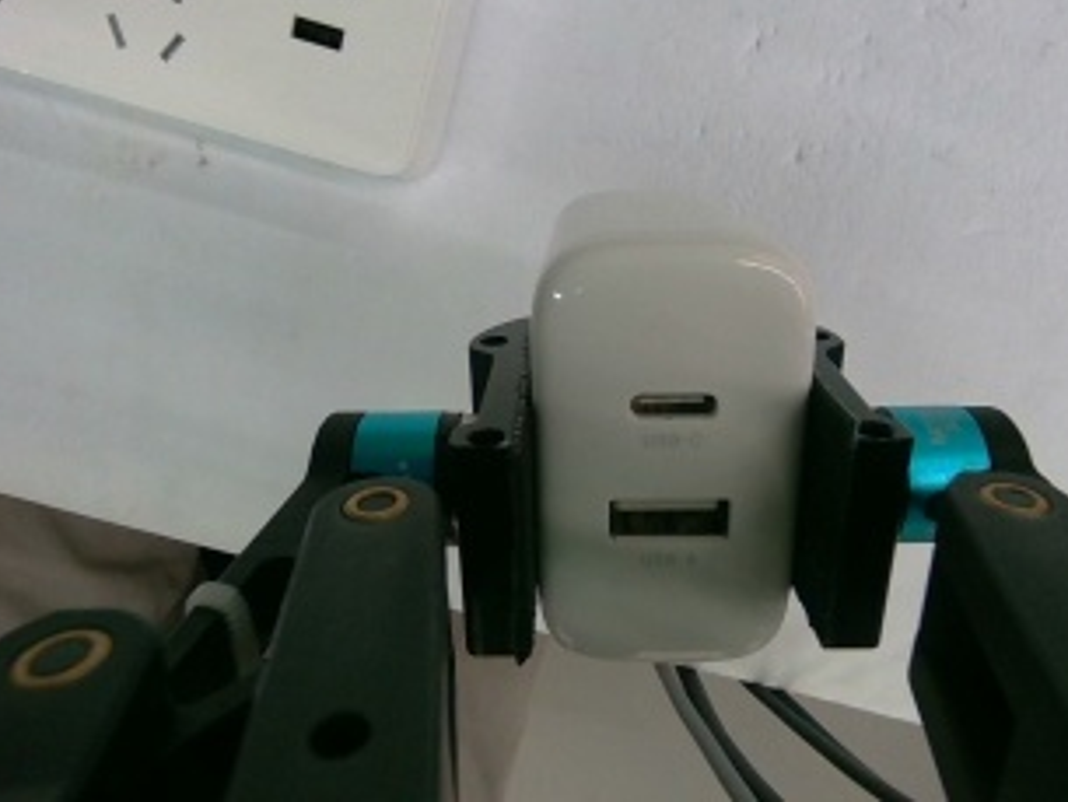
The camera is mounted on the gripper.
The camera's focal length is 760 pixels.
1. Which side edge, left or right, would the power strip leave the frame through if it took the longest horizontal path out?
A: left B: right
B
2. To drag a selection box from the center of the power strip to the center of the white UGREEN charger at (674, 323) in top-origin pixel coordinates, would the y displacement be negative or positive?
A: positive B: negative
A
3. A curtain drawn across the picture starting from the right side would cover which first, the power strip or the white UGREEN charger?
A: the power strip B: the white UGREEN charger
B
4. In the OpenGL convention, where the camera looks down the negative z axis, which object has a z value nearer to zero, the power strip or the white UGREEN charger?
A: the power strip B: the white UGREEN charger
B
